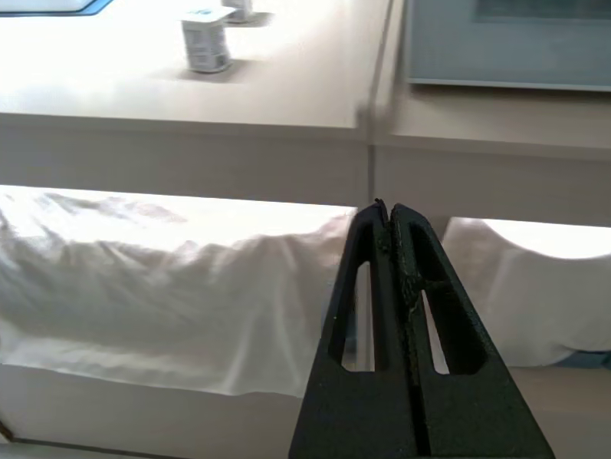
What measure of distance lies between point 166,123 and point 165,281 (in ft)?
1.292

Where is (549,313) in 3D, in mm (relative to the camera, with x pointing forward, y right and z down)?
(732, 375, 129)

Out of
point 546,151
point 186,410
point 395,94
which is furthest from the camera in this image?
point 186,410

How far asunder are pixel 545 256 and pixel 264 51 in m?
0.475

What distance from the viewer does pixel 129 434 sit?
3.547 ft

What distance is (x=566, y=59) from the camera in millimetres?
474

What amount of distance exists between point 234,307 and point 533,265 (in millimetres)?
472

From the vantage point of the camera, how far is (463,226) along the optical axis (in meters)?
0.782

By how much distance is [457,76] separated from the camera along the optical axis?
507 mm

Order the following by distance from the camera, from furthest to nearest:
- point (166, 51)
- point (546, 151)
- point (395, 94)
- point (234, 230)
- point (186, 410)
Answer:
point (186, 410)
point (234, 230)
point (166, 51)
point (395, 94)
point (546, 151)

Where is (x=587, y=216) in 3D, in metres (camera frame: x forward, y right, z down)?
(0.497, 0.295, -0.014)

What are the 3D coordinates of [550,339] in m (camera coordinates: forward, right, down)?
(0.757, 0.390, 0.175)

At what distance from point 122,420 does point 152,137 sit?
2.418 feet

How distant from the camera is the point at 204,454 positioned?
109.3 centimetres

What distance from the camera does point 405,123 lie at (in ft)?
1.594

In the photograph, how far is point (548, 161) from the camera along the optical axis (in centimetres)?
46.0

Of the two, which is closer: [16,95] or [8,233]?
[16,95]

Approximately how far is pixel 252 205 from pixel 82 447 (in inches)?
30.61

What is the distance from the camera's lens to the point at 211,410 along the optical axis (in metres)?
0.943

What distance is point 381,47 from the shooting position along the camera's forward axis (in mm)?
560

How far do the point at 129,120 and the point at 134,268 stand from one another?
396 mm

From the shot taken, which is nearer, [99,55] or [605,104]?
[605,104]

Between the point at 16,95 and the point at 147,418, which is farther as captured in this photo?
the point at 147,418
